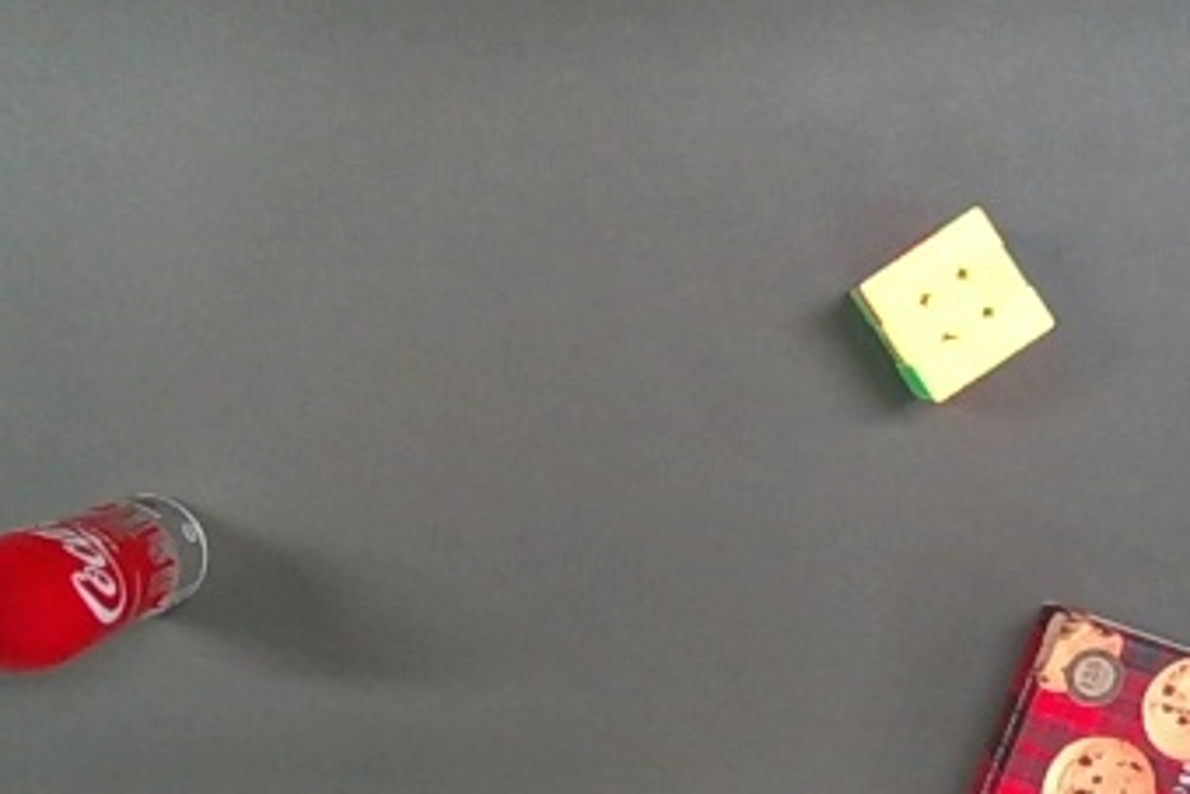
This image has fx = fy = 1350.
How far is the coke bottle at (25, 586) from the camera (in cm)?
50.1
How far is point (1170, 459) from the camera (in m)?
0.593
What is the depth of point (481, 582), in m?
0.601
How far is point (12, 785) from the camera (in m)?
0.615
